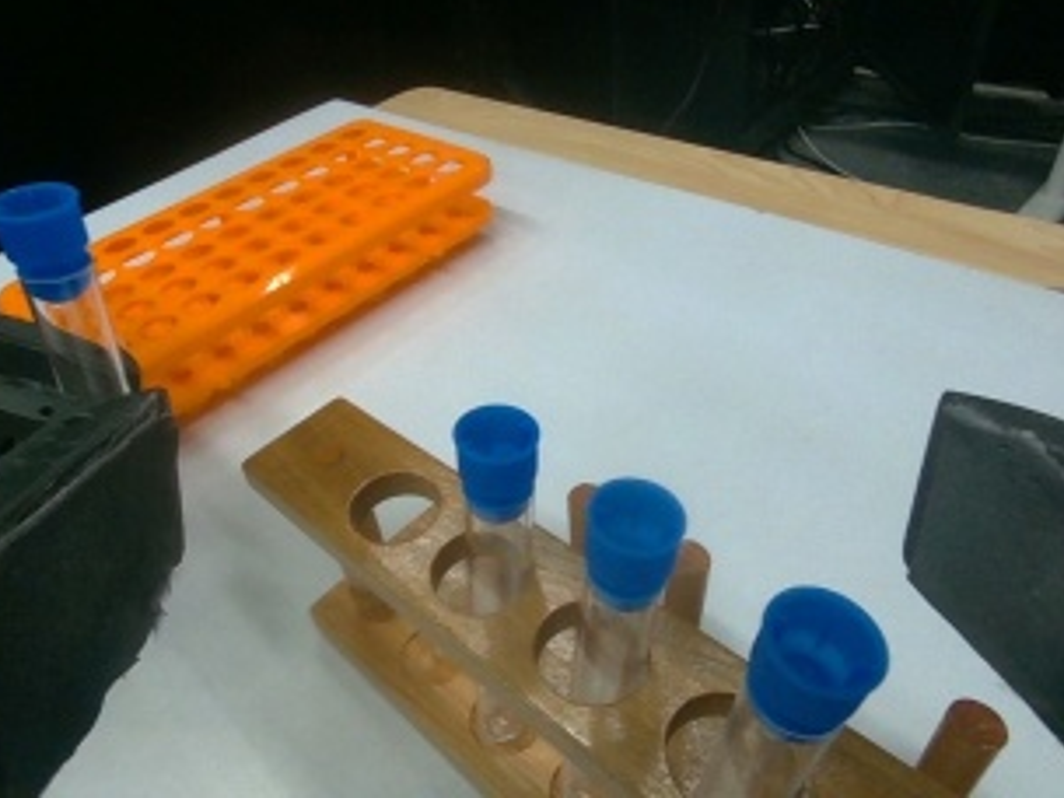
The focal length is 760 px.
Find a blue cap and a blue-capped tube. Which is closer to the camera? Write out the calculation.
Blue cap: pixel (817, 663), depth ≈ 10.6 cm
Blue-capped tube: pixel (36, 211), depth ≈ 14.6 cm
Compare the depths: 10.6 < 14.6
Answer: blue cap
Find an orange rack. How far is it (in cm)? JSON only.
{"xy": [239, 271], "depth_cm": 36.2}
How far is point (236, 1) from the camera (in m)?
1.162
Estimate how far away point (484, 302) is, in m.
0.396
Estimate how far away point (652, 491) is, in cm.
12.7
